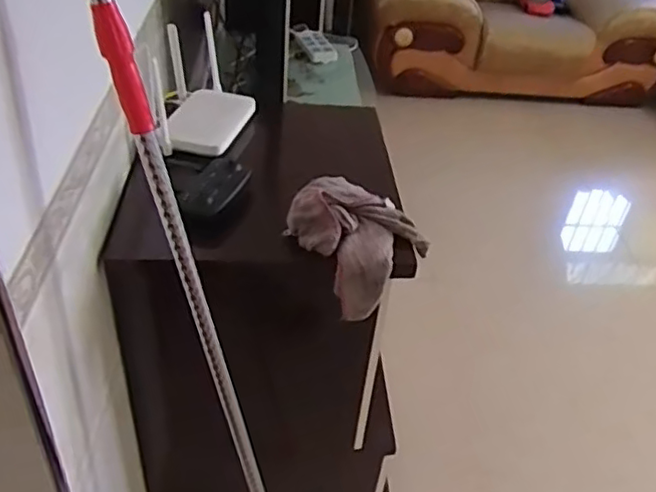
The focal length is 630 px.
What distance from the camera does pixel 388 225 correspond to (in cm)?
96.3

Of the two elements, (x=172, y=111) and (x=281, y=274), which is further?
(x=172, y=111)

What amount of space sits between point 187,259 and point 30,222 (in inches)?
6.71

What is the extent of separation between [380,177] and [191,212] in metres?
0.566

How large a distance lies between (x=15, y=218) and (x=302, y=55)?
1.674m

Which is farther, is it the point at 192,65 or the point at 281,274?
the point at 192,65

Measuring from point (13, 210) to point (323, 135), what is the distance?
0.808m

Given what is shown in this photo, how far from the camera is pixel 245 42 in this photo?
83.51 inches

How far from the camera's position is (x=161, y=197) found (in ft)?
2.282

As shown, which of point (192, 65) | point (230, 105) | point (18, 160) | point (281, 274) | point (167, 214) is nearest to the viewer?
point (18, 160)

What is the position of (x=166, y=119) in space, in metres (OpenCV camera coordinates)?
(-0.278, -0.218, 1.107)

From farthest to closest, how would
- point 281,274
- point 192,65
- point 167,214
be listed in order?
point 192,65 → point 281,274 → point 167,214

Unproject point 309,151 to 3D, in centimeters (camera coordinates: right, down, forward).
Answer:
(-4.0, -20.5, 137.5)

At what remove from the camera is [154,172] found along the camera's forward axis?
67.7 centimetres

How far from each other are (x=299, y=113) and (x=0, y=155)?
0.787 meters

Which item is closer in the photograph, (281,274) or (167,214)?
(167,214)

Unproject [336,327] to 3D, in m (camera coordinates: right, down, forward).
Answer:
(0.013, 0.121, 0.940)

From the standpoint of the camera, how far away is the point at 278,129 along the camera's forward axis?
1.355 m

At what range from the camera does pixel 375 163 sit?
1.377 m

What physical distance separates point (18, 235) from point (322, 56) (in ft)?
5.549

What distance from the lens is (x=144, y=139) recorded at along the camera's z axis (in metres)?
0.652

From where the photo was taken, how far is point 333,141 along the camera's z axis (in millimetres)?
1357

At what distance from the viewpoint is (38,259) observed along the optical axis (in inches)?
26.49
